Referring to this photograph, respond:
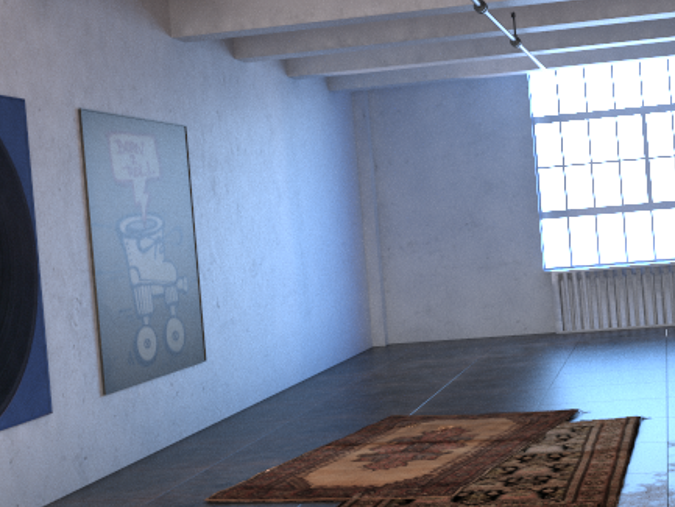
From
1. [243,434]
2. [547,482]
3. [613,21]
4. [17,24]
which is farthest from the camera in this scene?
[613,21]

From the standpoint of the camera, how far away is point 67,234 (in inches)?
391

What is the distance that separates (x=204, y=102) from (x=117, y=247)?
9.00 feet

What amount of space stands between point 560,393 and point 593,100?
7.37 metres

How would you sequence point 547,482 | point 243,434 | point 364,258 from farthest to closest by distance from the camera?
1. point 364,258
2. point 243,434
3. point 547,482

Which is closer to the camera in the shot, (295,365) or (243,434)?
(243,434)

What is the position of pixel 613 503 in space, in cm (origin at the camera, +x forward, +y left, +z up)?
(754, -152, -138)

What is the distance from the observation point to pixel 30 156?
9444mm

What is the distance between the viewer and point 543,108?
1899 cm

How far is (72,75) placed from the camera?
33.5ft

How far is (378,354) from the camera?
58.9ft

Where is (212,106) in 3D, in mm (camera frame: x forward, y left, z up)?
(13280, 1185, 1399)

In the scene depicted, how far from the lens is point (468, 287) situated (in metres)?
19.2

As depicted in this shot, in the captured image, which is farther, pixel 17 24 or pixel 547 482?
pixel 17 24

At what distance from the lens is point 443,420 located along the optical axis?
1123cm

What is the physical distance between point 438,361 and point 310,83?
3.76 m

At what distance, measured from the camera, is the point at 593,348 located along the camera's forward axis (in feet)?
53.3

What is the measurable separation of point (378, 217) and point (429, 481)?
36.0 feet

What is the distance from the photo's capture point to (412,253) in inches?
763

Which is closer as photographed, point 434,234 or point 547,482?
point 547,482

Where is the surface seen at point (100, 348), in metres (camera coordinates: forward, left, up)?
(10.28, 1.73, -0.70)

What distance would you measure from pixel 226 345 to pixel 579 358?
4.37m

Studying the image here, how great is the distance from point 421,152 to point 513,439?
32.0 feet
